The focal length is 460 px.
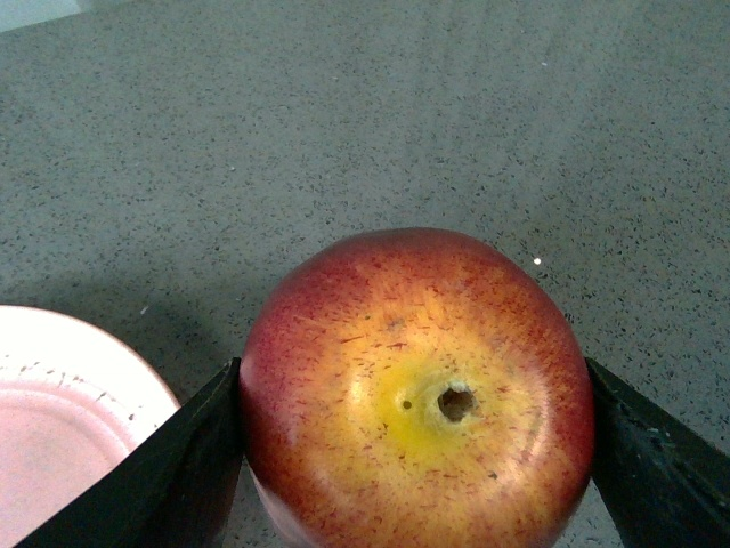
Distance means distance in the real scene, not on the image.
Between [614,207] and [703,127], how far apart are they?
11.2cm

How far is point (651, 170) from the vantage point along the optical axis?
0.969 feet

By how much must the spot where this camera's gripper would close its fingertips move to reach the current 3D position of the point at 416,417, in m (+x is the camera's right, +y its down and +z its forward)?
(0.000, 0.001, -0.027)

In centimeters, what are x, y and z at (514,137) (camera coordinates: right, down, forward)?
(10.2, -9.7, 30.7)

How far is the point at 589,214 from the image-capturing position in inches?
10.83

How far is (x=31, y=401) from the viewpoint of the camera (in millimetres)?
202

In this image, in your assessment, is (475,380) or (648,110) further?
(648,110)

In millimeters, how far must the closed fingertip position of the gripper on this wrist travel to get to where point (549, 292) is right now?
172

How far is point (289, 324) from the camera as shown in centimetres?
8.4

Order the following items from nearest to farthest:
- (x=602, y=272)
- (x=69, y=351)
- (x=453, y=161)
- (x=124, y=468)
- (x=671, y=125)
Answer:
(x=124, y=468)
(x=69, y=351)
(x=602, y=272)
(x=453, y=161)
(x=671, y=125)

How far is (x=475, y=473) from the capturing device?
73 millimetres

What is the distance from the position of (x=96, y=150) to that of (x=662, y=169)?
36.8cm

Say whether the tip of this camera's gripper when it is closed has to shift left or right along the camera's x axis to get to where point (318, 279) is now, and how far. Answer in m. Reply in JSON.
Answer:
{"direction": "left", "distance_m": 0.018}

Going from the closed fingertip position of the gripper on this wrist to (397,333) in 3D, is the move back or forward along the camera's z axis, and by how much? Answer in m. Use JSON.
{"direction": "back", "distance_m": 0.023}

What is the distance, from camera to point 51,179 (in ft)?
0.902

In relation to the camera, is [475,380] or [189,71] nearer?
[475,380]

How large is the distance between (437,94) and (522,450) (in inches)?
11.88

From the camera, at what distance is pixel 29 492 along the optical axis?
185 millimetres

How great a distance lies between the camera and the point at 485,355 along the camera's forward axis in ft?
0.258

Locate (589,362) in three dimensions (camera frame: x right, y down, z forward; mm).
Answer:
(48, 17, 96)

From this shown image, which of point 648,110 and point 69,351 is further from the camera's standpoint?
point 648,110

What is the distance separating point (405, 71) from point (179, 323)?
24.4 centimetres

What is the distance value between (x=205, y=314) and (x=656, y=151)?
306mm

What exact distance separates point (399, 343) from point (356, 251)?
21 millimetres

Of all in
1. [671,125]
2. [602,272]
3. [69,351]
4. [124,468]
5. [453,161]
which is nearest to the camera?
[124,468]

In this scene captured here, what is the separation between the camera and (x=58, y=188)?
271 mm

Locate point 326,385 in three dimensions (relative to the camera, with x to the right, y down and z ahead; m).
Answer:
(-0.006, 0.018, 0.077)
